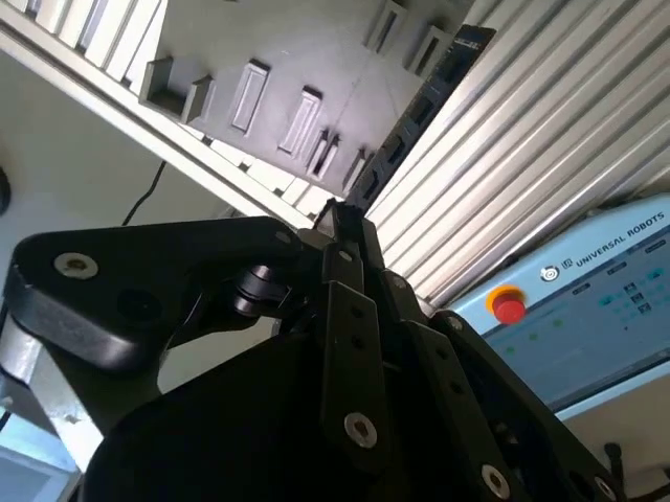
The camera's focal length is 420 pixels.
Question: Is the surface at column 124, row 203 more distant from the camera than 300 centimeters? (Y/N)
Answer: N

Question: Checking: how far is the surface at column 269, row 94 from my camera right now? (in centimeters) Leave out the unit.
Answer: 34.1

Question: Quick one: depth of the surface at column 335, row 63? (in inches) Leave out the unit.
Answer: 12.9

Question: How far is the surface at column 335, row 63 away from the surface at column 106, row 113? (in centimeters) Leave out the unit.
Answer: 20.6

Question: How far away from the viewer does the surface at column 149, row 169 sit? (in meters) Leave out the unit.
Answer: 1.248

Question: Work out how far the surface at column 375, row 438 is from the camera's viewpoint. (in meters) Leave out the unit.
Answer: 0.063

